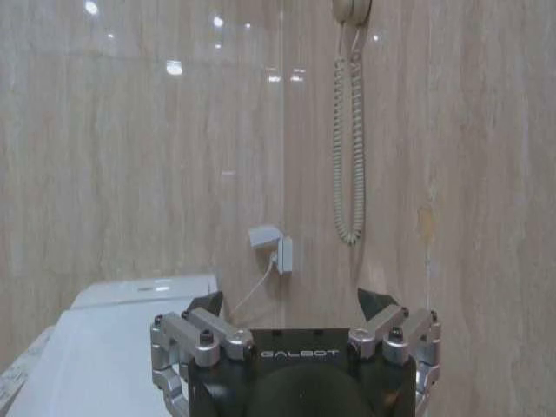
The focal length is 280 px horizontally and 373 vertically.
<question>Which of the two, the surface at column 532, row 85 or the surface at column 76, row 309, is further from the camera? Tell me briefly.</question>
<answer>The surface at column 76, row 309 sits farther back.</answer>
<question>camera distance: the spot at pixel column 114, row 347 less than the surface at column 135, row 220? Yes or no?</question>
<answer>Yes</answer>
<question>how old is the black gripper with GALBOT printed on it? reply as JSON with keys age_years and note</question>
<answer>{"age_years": null, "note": "can't tell the gripper's age from a photo"}</answer>
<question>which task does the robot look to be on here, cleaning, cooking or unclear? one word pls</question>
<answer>Unclear</answer>
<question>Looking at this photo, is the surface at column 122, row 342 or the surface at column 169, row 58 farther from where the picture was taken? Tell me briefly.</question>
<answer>It's the surface at column 169, row 58.</answer>
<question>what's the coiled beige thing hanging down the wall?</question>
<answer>It's the coiled cord of a wall-mounted phone handset.</answer>
